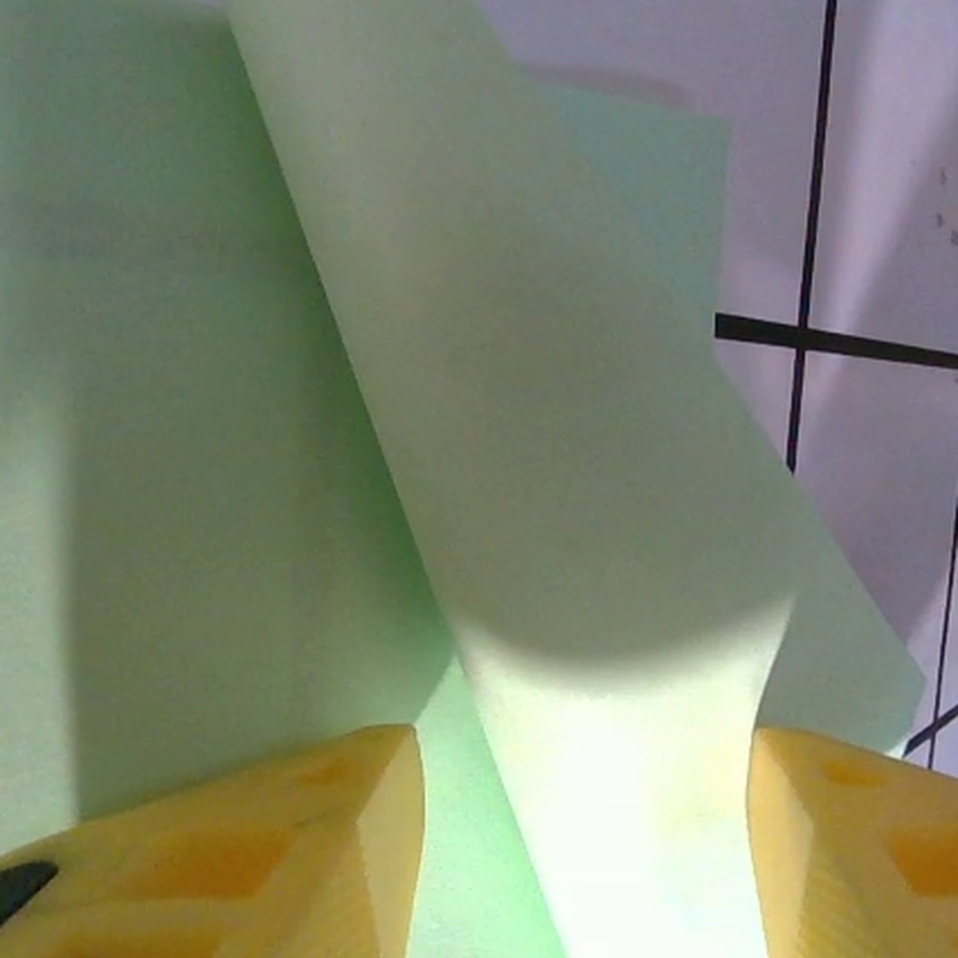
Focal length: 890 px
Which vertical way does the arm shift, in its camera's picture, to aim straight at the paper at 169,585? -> up
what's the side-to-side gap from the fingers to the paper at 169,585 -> 3.6 cm to the left
